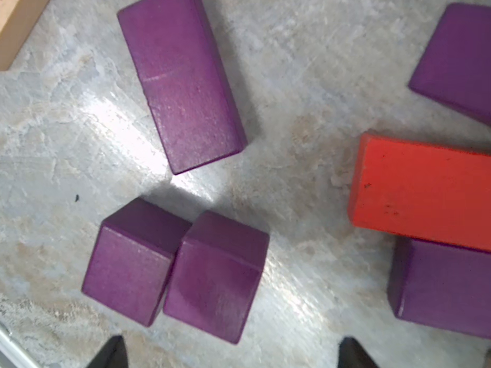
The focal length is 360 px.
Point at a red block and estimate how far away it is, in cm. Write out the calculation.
Location: (429, 192)
Edge pixels: (449, 244), (465, 151)
Span in the image = √((465 − 449)² + (244 − 151)²) = 94 px
Physical span ≈ 2.9 cm
Distance from the camera = focal length × physical span / span in the image = 360 × 2.9 / 94 = 11.1 cm
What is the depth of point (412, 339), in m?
0.14
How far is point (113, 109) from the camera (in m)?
0.14
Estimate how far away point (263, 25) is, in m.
0.13
